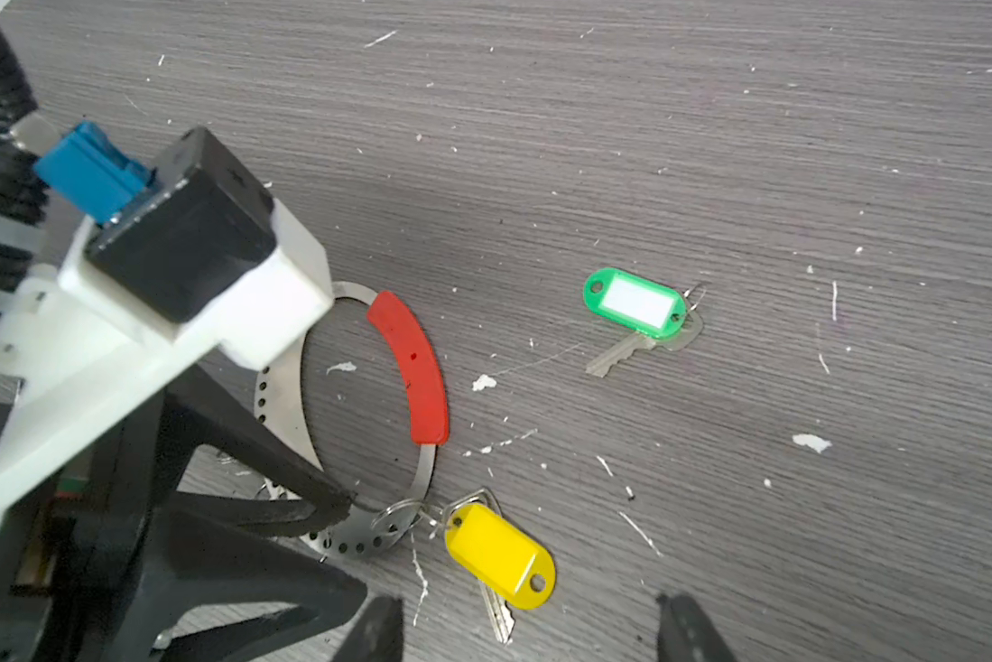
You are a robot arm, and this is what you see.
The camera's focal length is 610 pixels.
Printed on a clear overhead transparency and flipped over, which side of the red strip @ (x=389, y=314) would the green tag @ (x=648, y=307) show up on, left or right?
[A] right
[B] left
Answer:
B
If the two objects switched spots, which would shift right in the camera's view, the yellow tag @ (x=492, y=548) or the green tag @ (x=648, y=307)?
[A] the green tag
[B] the yellow tag
Answer:
B
If this picture were rotated 90 degrees counterclockwise, which of the red strip @ (x=389, y=314) or the yellow tag @ (x=492, y=548) would be further left?
[A] the red strip
[B] the yellow tag
Answer:
A
